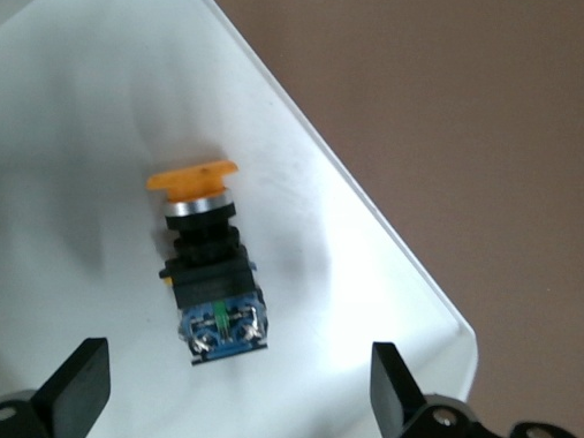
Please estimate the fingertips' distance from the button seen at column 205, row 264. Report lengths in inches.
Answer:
1.6 inches from the fingertips.
